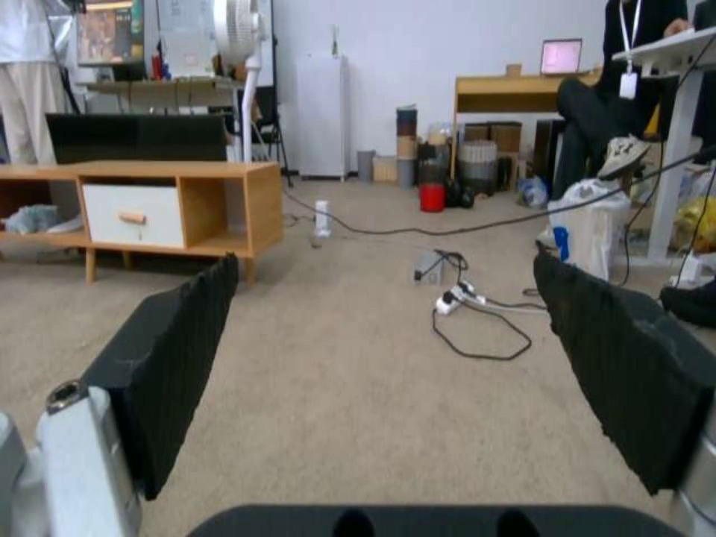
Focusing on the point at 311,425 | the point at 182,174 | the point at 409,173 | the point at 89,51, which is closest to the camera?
the point at 311,425

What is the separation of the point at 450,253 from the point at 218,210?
116.6 cm

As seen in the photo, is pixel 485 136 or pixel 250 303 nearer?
pixel 250 303

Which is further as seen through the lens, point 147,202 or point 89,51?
point 89,51

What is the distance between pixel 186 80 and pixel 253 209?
6.543 ft

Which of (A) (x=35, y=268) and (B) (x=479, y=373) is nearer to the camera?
(B) (x=479, y=373)

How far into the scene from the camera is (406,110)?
3.82 meters

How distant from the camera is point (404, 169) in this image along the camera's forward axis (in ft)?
12.77

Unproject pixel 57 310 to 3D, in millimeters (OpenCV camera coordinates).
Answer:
(-1179, 132, 1417)

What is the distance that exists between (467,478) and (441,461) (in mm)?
59

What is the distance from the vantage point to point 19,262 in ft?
6.35

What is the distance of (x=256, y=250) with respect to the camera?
1453 millimetres

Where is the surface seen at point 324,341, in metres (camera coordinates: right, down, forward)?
(-0.113, 0.187, 1.217)

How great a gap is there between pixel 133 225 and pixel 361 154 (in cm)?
326.8

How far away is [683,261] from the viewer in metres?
1.80

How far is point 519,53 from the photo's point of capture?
4.04m

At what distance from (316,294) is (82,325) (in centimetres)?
85.8

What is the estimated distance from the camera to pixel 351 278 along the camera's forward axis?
1688 mm

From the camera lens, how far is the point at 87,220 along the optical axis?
158.3cm

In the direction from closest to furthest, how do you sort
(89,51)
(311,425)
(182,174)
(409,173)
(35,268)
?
(311,425) < (182,174) < (35,268) < (89,51) < (409,173)

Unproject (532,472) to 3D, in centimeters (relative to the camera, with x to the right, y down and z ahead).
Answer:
(36.4, 32.2, 75.1)

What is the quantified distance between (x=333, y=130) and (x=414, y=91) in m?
1.02

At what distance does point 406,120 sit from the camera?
12.541 feet
